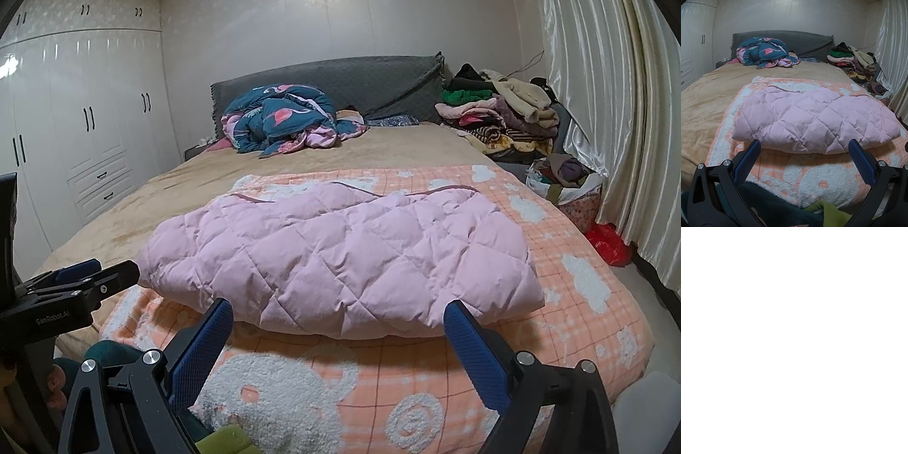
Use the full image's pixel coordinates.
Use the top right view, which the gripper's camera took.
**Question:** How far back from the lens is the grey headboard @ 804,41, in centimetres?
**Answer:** Its depth is about 178.2cm.

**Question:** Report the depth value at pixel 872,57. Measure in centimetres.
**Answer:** 152.4cm, roughly.

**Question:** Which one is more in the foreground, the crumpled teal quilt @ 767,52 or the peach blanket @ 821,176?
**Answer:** The peach blanket, by the look of it.

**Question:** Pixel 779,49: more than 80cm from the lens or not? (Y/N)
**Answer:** Y

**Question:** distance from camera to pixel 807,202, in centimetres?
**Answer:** It's roughly 20.5cm from the lens.

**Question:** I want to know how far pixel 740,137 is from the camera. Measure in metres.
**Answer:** 0.238m from the camera.

